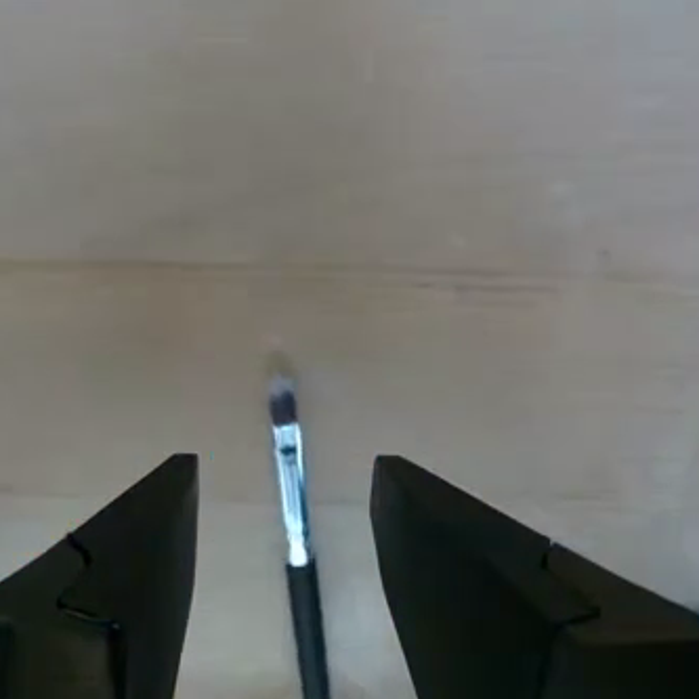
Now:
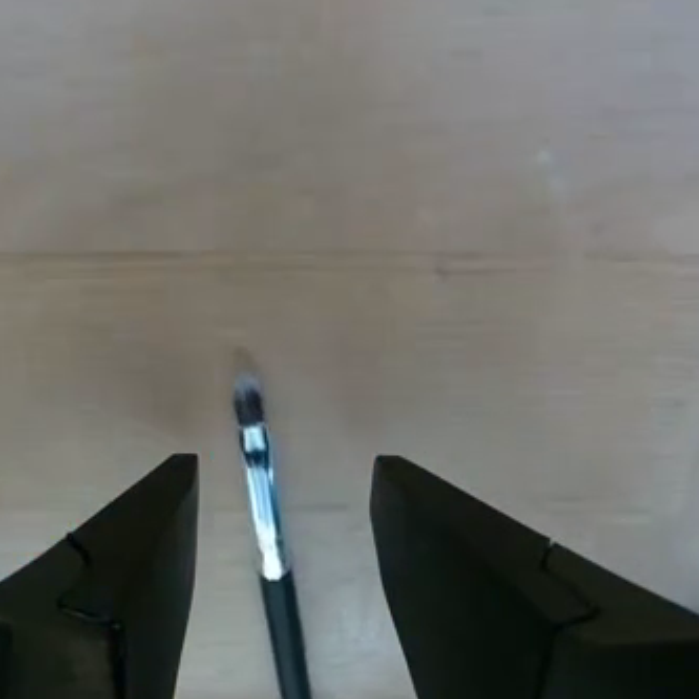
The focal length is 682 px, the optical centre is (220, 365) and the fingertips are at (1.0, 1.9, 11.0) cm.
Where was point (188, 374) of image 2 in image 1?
[224, 377]
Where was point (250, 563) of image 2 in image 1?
[279, 552]
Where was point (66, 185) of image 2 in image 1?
[116, 202]
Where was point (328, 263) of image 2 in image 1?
[357, 278]
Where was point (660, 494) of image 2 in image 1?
[657, 494]
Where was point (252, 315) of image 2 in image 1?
[288, 324]
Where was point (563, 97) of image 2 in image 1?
[575, 136]
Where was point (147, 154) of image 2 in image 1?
[192, 176]
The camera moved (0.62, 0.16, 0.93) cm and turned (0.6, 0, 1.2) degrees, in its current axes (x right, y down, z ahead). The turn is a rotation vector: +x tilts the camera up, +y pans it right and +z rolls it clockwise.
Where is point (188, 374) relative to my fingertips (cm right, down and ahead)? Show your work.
Same point in image 1: (224, 377)
Lens distortion: small
Corrected for the turn = (224, 377) rotated by (-0.6, 0, -1.2) degrees = (224, 384)
Parallax in x = 224 - 188 = 36 px
Pixels from centre = 224 - 220 = 4 px
Depth = (focal length * move right - pixels from centre * move ahead) / parallax = (682 * 0.62 - 4 * 0.93) / 36 = (422.84 - 3.72) / 36 = 419.12 / 36 = 11.6 cm
Right of the camera = (x - centre x) * depth / focal length = (188 - 220) * 11.6 / 682 = -0.5 cm
Down from the camera = (y - centre y) * depth / focal length = (374 - 365) * 11.6 / 682 = 0.2 cm
From the fingertips = (right, down, depth) - fingertips = (-0.5, 0.2, 11.6) - (1.0, 1.9, 11.0) = (-1.5, -1.7, 0.6) cm
Would the fingertips close on that exact spot? maybe
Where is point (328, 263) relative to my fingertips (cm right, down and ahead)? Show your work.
Same point in image 1: (357, 278)
Lens distortion: small
Corrected for the turn = (357, 278) rotated by (-0.6, 0, -1.2) degrees = (355, 282)
Parallax in x = 355 - 328 = 27 px
Pixels from centre = 355 - 220 = 135 px
Depth = (focal length * move right - pixels from centre * move ahead) / parallax = (682 * 0.62 - 135 * 0.93) / 27 = (422.84 - 125.55) / 27 = 297.29 / 27 = 11.0 cm
Right of the camera = (x - centre x) * depth / focal length = (328 - 220) * 11.0 / 682 = 1.7 cm
Down from the camera = (y - centre y) * depth / focal length = (263 - 365) * 11.0 / 682 = -1.6 cm
From the fingertips = (right, down, depth) - fingertips = (1.7, -1.6, 11.0) - (1.0, 1.9, 11.0) = (0.7, -3.5, 0.0) cm
Would the fingertips close on that exact spot? no
